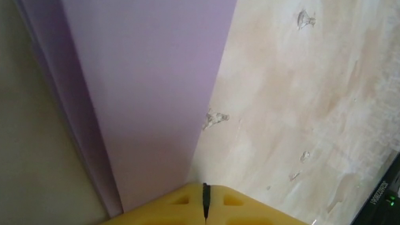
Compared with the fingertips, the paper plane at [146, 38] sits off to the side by 0.012 m to the left.
